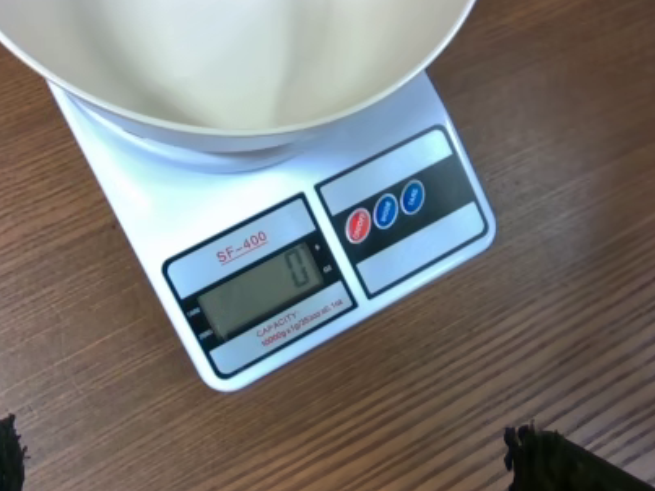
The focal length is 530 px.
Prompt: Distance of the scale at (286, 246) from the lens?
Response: 8.9 in

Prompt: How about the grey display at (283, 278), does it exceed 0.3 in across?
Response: Yes

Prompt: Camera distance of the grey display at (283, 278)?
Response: 8.9 in

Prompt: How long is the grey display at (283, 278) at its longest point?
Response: 2.0 in

